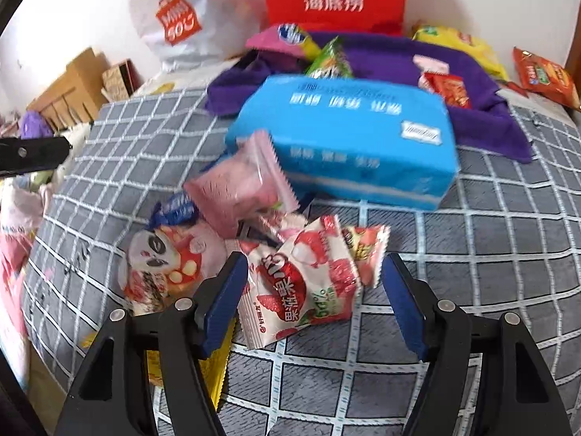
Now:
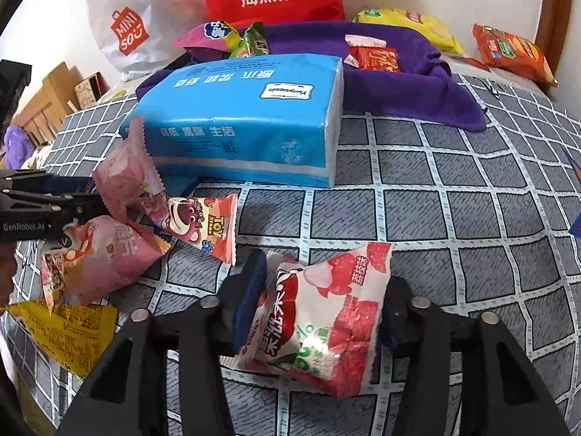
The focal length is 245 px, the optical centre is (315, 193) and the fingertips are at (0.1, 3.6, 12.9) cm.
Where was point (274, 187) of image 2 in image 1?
[388, 207]
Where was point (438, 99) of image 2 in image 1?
[502, 135]
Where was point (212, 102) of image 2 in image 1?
[350, 132]
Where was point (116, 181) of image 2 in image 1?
[240, 198]
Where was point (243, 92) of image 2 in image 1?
[380, 126]
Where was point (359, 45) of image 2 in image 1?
[432, 71]
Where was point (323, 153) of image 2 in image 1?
[445, 188]
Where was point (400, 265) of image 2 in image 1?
[483, 273]
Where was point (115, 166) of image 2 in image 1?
[237, 182]
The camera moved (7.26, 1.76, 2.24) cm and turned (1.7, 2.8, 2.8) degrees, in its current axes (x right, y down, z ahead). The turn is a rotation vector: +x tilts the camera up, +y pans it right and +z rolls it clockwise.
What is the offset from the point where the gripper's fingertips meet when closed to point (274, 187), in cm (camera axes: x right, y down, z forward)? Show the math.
Same point in image 1: (388, 207)
Lens distortion: small
Without the rotation = (388, 207) rotated by (-1.7, -2.8, -2.8) degrees = (376, 211)
Disparity in x = 376 - 274 = 102 px
Pixels from centre = 376 - 315 = 61 px
Depth = (focal length · move right - pixels from centre · move ahead) / disparity = (245 · 7.26 - 61 · 2.24) / 102 = (1778.7 - 136.64) / 102 = 1642.06 / 102 = 16.1 cm
Right of the camera = (x - centre x) · depth / focal length = (274 - 315) · 16.1 / 245 = -2.7 cm
Down from the camera = (y - centre y) · depth / focal length = (187 - 193) · 16.1 / 245 = -0.4 cm
From the fingertips = (right, down, depth) - fingertips = (-2.7, -0.4, 16.1) - (0.1, 3.6, 12.9) = (-2.8, -4.0, 3.2) cm
If I closed now, would that point be between the fingertips? no
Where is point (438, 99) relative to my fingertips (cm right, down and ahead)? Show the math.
Same point in image 1: (502, 135)
Lens distortion: too large to triangulate
Depth by eye ≈ 17.3 cm
Right of the camera ≈ 10.2 cm
Down from the camera ≈ -7.8 cm
From the fingertips = (right, down, depth) - fingertips = (10.2, -7.8, 17.3) - (0.1, 3.6, 12.9) = (10.1, -11.4, 4.4) cm
If I closed now, would that point be between the fingertips? no
